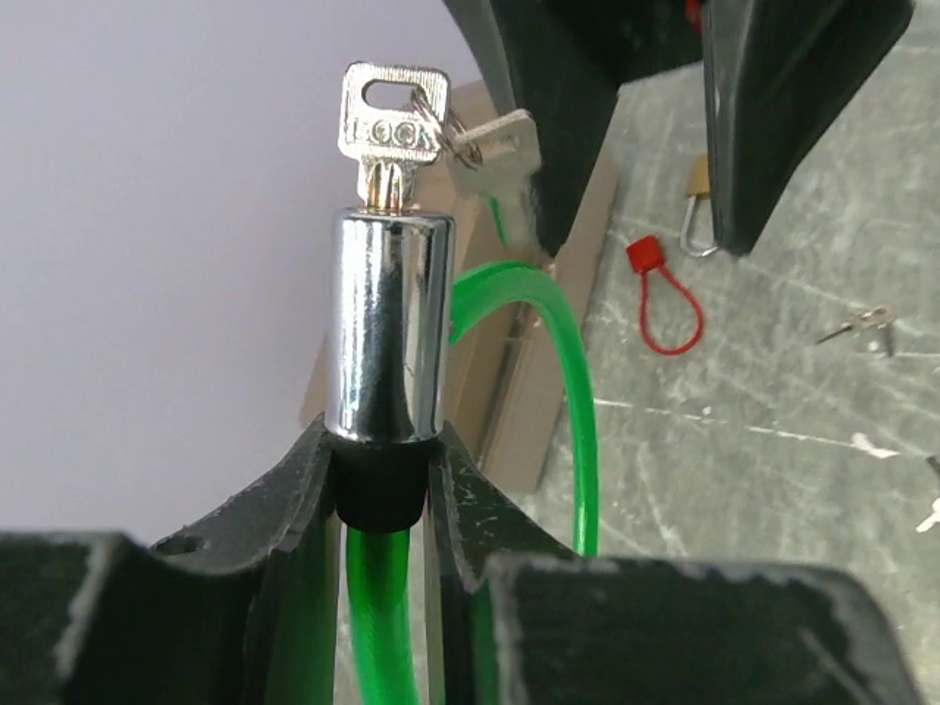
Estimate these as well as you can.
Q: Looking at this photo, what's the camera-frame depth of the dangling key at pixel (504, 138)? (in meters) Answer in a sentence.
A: In this image, the depth of the dangling key at pixel (504, 138) is roughly 0.119 m.
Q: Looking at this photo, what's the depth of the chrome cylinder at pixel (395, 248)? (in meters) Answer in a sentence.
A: In this image, the depth of the chrome cylinder at pixel (395, 248) is roughly 0.101 m.
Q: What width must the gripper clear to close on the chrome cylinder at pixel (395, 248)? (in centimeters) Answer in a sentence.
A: Measured across, the chrome cylinder at pixel (395, 248) comes to 2.0 cm.
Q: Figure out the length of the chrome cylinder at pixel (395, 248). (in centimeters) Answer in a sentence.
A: The physical length of the chrome cylinder at pixel (395, 248) comes to roughly 3.9 cm.
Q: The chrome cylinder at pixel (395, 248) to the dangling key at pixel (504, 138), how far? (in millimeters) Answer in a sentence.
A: The segment joining the chrome cylinder at pixel (395, 248) and the dangling key at pixel (504, 138) has a length of 36 mm.
